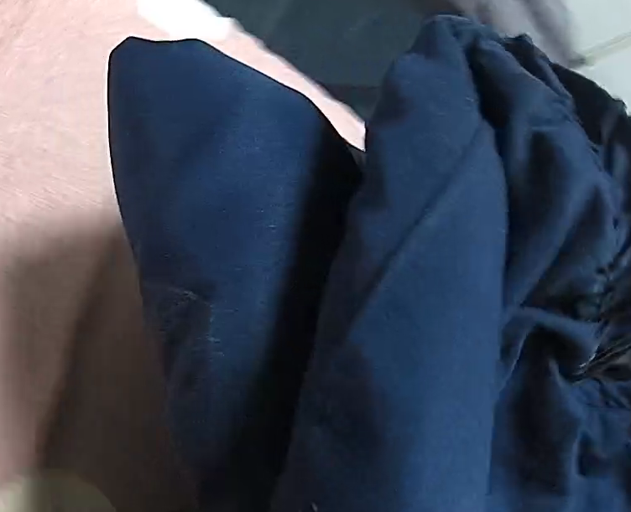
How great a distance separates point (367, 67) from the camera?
780mm

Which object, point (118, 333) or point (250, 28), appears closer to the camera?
point (118, 333)

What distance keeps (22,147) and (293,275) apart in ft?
0.581

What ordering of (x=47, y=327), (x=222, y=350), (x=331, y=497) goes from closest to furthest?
(x=331, y=497) < (x=222, y=350) < (x=47, y=327)

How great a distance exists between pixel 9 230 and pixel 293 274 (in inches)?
6.15

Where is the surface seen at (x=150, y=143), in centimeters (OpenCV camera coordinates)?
(-3.5, -2.5, 10.4)

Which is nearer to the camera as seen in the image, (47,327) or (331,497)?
(331,497)

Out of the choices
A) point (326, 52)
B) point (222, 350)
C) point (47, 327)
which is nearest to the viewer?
point (222, 350)

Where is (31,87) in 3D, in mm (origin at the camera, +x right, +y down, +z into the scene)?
(-138, -88, 215)

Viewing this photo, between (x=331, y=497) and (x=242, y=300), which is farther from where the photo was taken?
(x=242, y=300)

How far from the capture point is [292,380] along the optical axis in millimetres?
90

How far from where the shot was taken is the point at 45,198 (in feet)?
0.674

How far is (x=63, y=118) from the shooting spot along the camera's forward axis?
22.3 centimetres

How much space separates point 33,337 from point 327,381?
15.8 centimetres

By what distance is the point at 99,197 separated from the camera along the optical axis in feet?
0.737

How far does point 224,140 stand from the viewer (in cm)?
10.6

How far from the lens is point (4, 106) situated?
20.2 cm

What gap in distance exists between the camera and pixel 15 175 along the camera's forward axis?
19.8 cm

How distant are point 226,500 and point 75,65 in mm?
241

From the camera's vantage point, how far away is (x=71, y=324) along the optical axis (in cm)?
19.7

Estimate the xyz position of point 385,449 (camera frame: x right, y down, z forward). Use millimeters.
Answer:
(10, 27, 69)

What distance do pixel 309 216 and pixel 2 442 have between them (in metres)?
0.152

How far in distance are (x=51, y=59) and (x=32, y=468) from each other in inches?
7.82
